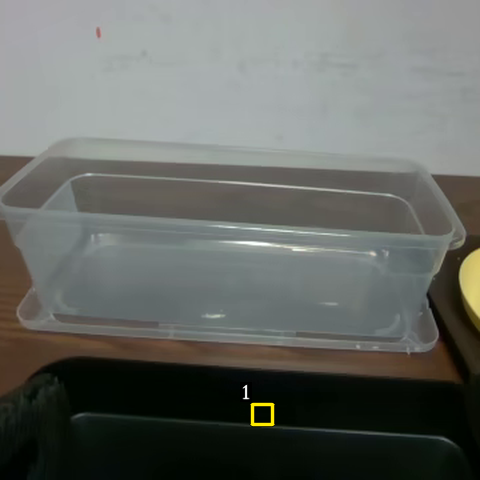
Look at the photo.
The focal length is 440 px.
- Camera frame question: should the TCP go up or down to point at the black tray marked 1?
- down
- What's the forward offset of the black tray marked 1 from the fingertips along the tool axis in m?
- around 0.12 m
